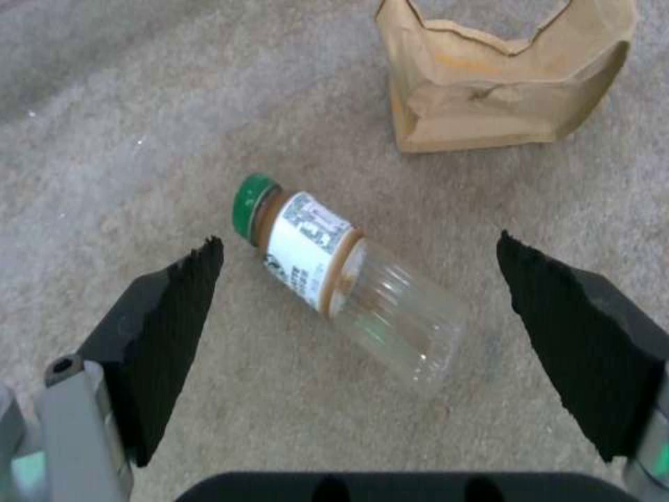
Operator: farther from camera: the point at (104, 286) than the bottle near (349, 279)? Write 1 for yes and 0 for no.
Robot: 1
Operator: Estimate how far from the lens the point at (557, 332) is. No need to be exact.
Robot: Approximately 10 centimeters.
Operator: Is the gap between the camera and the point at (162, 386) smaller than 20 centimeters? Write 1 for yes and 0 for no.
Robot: 1
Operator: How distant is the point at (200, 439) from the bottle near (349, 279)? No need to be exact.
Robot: It comes to 14 centimeters.
